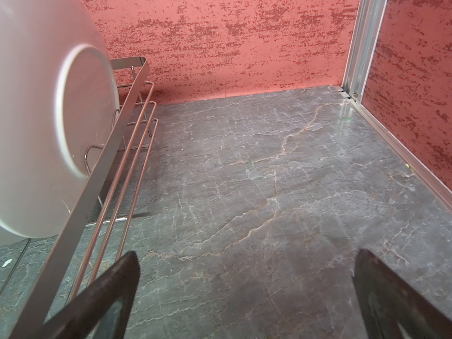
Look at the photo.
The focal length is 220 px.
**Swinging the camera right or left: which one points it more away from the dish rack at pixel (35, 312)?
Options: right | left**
right

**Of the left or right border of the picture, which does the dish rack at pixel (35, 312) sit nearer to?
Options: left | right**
left

